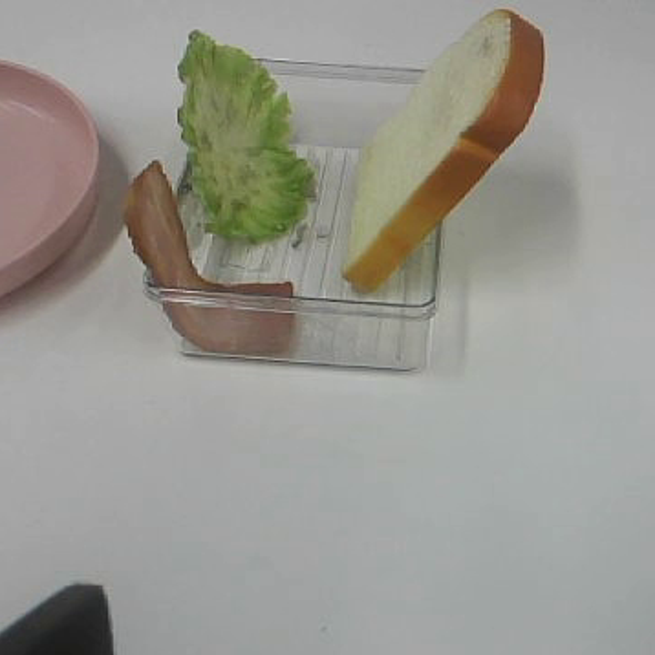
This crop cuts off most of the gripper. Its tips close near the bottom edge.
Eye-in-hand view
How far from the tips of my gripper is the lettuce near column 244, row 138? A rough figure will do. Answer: 17 in.
